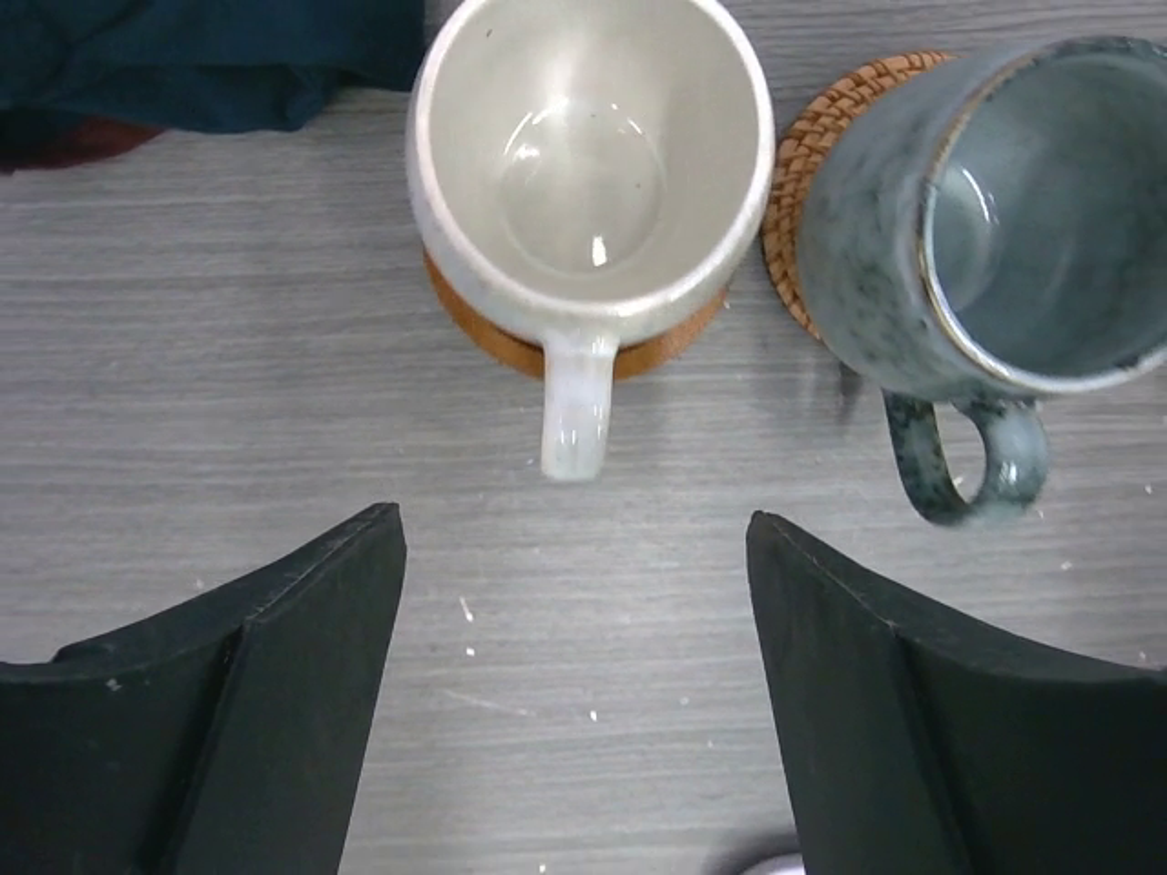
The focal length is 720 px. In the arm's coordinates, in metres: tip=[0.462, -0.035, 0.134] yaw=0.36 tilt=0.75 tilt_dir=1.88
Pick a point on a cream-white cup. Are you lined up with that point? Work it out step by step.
Cream-white cup: at (589, 154)
Going straight down, the gripper lands at: (568, 489)
Error right in the picture ≈ 0.007 m
Error up in the picture ≈ 0.099 m
Picture right, in the arm's axes = (cos(yaw), sin(yaw)) = (cos(0.36), sin(0.36)) = (0.936, 0.352)
Picture up, in the arm's axes = (-sin(yaw), cos(yaw)) = (-0.352, 0.936)
Move = error right × picture right + error up × picture up = 0.007 × (0.936, 0.352) + 0.099 × (-0.352, 0.936) = (-0.028, 0.095) m
New position = tip + move = (0.462, -0.035) + (-0.028, 0.095) = (0.434, 0.060) m
Length of the move = √((-0.028)² + 0.095²) = 0.099 m
Lined up (within 0.02 m)? 0.099 ≥ 0.02, so no
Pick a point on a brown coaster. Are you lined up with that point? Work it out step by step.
Brown coaster: at (845, 101)
Going straight down, the gripper lands at: (568, 489)
Error right in the picture ≈ 0.094 m
Error up in the picture ≈ 0.120 m
Picture right, in the arm's axes = (cos(yaw), sin(yaw)) = (cos(0.36), sin(0.36)) = (0.936, 0.352)
Picture up, in the arm's axes = (-sin(yaw), cos(yaw)) = (-0.352, 0.936)
Move = error right × picture right + error up × picture up = 0.094 × (0.936, 0.352) + 0.120 × (-0.352, 0.936) = (0.046, 0.145) m
New position = tip + move = (0.462, -0.035) + (0.046, 0.145) = (0.508, 0.110) m
Length of the move = √(0.046² + 0.145²) = 0.152 m
Lined up (within 0.02 m)? 0.152 ≥ 0.02, so no
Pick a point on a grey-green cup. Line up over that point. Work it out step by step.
Grey-green cup: at (981, 232)
Going straight down, the gripper lands at: (568, 489)
Error right in the picture ≈ 0.135 m
Error up in the picture ≈ 0.075 m
Picture right, in the arm's axes = (cos(yaw), sin(yaw)) = (cos(0.36), sin(0.36)) = (0.936, 0.352)
Picture up, in the arm's axes = (-sin(yaw), cos(yaw)) = (-0.352, 0.936)
Move = error right × picture right + error up × picture up = 0.135 × (0.936, 0.352) + 0.075 × (-0.352, 0.936) = (0.100, 0.118) m
New position = tip + move = (0.462, -0.035) + (0.100, 0.118) = (0.562, 0.083) m
Length of the move = √(0.100² + 0.118²) = 0.155 m
Lined up before moving (within 0.02 m)? 0.155 ≥ 0.02, so no
